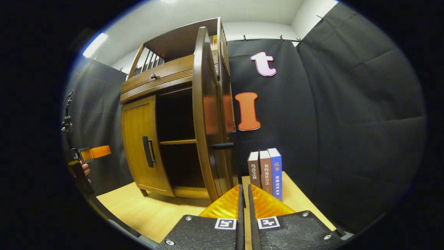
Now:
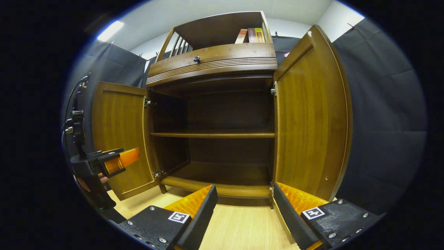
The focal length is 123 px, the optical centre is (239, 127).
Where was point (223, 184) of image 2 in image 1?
[191, 187]
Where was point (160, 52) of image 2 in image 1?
[131, 69]
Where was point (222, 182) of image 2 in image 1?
[191, 186]
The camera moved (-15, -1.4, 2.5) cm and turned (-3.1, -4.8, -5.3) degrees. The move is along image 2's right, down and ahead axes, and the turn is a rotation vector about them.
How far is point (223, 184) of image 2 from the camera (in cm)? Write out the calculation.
Same point in image 1: (191, 187)
Lens distortion: too large to triangulate
Depth by eye: about 53.5 cm
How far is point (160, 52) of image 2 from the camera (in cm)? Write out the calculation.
Same point in image 1: (131, 69)
Lens distortion: too large to triangulate
Depth by eye: about 46.6 cm
